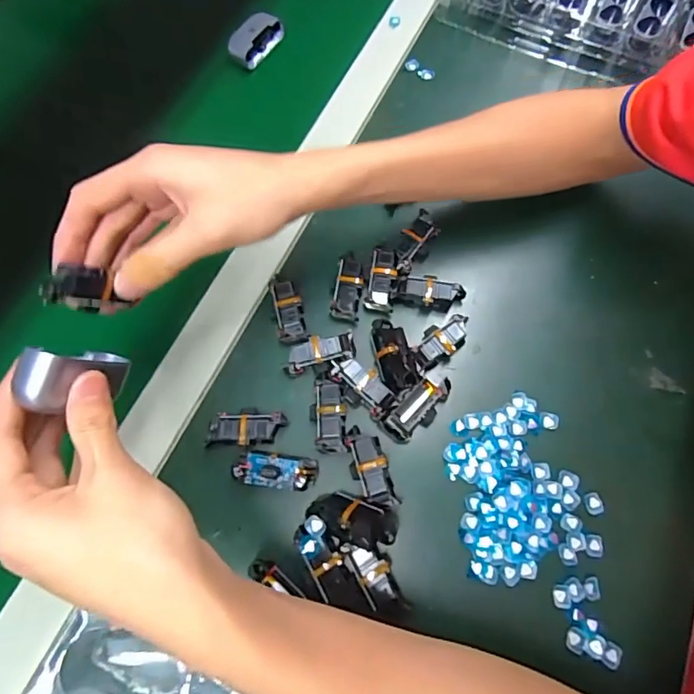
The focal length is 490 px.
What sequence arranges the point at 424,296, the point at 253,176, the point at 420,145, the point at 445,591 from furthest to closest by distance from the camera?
the point at 424,296, the point at 445,591, the point at 420,145, the point at 253,176

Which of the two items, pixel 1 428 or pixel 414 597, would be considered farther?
pixel 414 597

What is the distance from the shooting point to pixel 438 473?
1.145ft

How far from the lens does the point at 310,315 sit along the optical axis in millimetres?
394

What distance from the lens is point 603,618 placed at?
31.9cm

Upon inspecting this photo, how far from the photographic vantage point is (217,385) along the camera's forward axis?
0.38 meters

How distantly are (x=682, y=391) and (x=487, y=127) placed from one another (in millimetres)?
236

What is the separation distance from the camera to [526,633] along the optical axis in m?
0.32

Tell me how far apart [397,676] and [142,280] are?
0.757ft

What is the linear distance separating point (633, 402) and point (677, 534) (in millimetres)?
84

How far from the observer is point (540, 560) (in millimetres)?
327

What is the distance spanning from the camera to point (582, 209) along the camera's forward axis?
1.242 feet

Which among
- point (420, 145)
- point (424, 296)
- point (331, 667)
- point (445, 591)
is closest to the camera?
point (331, 667)

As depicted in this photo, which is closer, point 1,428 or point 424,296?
point 1,428

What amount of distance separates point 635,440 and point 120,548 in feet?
1.04

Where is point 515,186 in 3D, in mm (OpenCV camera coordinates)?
(121, -117, 334)

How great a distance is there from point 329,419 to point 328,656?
5.33 inches

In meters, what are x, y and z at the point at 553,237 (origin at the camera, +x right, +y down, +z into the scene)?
(0.169, -0.092, 0.384)

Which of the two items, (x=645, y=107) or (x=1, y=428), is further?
(x=645, y=107)

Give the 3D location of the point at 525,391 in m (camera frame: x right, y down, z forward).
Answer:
(0.130, 0.029, 0.357)

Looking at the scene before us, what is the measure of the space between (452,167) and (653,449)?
0.780 feet

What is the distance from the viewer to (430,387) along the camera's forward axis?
34.4 centimetres

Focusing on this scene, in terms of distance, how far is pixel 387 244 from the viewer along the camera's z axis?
393 millimetres
